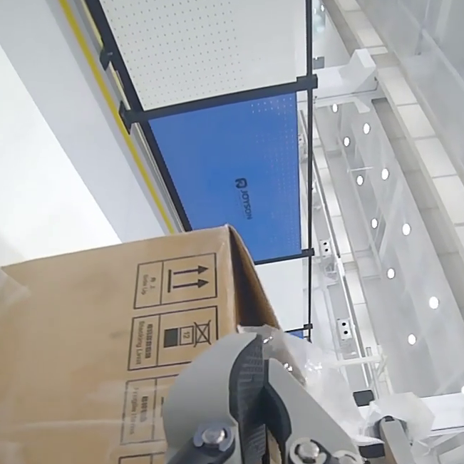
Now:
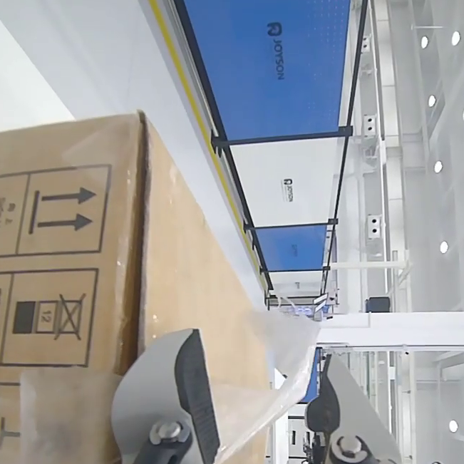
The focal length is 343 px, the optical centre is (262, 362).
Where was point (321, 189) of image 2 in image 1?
[293, 301]
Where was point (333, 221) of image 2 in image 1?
[308, 326]
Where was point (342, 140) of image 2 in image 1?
[306, 260]
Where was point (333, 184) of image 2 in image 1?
[304, 296]
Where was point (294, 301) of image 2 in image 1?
hidden
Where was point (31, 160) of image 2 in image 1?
[163, 254]
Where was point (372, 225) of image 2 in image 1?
[342, 328]
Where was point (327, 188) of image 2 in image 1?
[299, 300]
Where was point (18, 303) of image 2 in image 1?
[165, 330]
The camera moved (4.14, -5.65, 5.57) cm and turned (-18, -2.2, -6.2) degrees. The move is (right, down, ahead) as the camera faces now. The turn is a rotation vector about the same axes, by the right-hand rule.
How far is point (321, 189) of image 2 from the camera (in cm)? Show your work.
In image 1: (293, 301)
Lens distortion: small
With the camera's turn undone = (293, 301) rotated by (18, 2.2, 6.2) degrees = (324, 184)
Shift in y = 184 − 189 = -5 px, too small to triangulate
Depth by eye ≈ 336.0 cm
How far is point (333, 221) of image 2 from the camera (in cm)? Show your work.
In image 1: (308, 326)
Lens distortion: small
With the camera's turn undone = (308, 326) rotated by (18, 2.2, 6.2) degrees = (336, 216)
Shift in y = 216 − 221 = -5 px, too small to triangulate
Depth by eye ≈ 391.1 cm
